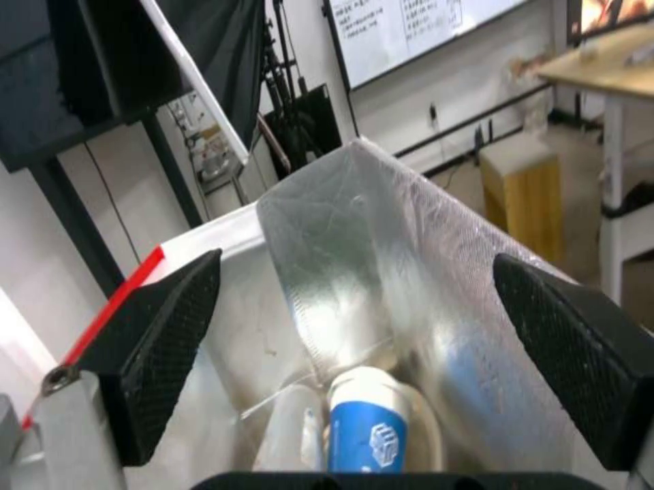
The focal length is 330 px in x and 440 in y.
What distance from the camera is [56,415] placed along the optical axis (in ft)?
0.205

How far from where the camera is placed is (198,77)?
101.6 centimetres

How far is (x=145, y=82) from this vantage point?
977 mm

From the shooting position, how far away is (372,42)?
2.171m

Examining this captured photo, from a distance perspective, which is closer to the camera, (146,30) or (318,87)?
(146,30)

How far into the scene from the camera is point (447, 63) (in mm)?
2552

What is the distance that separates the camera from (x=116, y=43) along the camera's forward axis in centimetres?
88.6

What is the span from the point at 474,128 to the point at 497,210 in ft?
4.006

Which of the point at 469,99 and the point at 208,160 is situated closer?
the point at 208,160

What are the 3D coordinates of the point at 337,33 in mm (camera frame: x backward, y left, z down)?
(-2138, -63, -1042)

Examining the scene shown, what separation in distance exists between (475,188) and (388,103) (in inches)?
32.36

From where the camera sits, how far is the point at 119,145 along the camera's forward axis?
3.508ft

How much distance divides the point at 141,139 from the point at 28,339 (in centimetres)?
66.3

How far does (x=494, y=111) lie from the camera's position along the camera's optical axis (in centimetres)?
269.0

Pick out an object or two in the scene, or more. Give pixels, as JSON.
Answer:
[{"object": "blue-and-white cup", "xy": [371, 429]}]

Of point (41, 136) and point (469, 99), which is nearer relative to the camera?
point (41, 136)

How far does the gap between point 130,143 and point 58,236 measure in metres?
0.399

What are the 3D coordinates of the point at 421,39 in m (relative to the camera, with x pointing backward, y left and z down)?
(-2.192, -0.623, -1.040)
